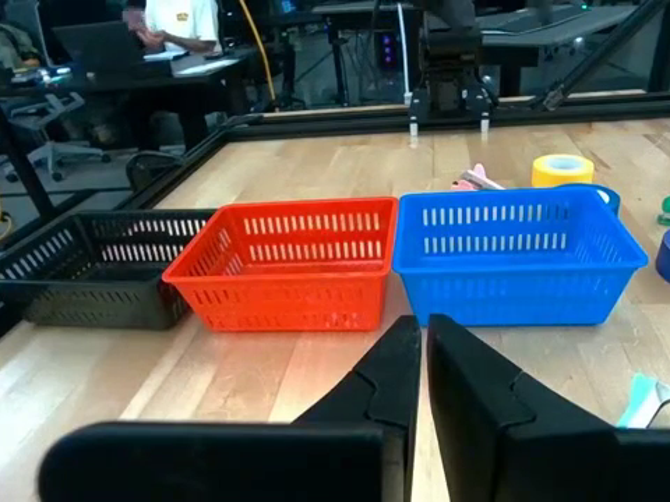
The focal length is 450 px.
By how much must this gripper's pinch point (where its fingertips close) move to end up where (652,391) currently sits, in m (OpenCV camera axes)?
(0.146, 0.053, 0.112)

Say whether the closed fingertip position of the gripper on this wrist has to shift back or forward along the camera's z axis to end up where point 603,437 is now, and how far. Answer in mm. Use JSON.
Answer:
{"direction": "back", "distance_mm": 74}

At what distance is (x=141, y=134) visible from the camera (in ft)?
8.981

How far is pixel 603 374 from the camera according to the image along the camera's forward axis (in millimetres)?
256

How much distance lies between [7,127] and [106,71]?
0.906 metres

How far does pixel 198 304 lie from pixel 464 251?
216mm

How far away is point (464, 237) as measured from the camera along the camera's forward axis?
0.375 m

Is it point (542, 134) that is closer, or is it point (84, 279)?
point (84, 279)

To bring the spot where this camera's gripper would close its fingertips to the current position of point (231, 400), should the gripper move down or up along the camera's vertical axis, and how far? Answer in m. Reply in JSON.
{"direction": "down", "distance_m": 0.073}

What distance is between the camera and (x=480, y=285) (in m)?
0.280

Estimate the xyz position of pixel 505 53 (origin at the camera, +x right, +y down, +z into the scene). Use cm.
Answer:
(42.2, -48.8, 107.8)

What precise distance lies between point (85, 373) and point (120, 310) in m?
0.047

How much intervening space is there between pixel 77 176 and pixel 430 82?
3.497m

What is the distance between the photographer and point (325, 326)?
0.319 meters

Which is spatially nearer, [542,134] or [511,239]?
[511,239]

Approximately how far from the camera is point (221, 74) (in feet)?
6.827

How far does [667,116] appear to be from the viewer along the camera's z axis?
2.071 ft

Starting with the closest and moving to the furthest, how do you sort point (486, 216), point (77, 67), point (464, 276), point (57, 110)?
point (464, 276), point (486, 216), point (77, 67), point (57, 110)

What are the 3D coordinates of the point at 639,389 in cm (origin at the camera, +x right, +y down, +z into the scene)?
(16.2, 7.4, 22.3)

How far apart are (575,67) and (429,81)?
21.9cm

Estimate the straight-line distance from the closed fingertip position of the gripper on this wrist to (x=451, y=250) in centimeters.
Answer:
28.6

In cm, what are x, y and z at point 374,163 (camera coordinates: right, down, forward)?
(5.5, -11.7, 60.6)

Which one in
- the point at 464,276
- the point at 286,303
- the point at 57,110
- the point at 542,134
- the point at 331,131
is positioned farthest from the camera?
the point at 57,110

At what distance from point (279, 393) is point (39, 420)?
14.9cm

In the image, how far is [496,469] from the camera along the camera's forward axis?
58mm

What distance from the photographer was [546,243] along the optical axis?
0.362 metres

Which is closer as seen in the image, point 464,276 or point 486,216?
point 464,276
